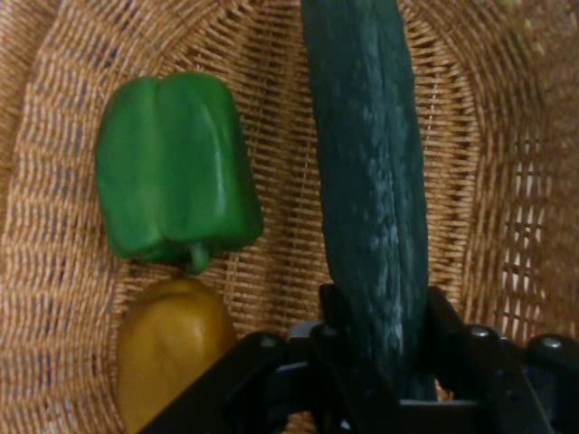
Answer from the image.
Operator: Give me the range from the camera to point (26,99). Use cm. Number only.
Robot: 25.8
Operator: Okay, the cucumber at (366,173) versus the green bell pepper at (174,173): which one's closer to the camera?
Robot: cucumber
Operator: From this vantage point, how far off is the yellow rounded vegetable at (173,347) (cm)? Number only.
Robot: 23.2
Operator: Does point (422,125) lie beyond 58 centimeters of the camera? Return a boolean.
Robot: false
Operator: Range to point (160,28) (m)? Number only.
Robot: 0.290
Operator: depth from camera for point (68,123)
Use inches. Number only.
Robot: 10.8
